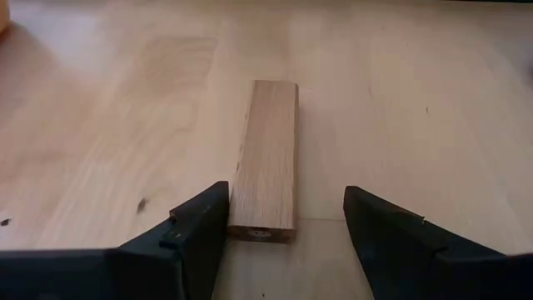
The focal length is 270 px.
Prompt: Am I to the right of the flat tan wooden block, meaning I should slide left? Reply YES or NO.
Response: YES

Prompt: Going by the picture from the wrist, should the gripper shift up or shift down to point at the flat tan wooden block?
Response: up

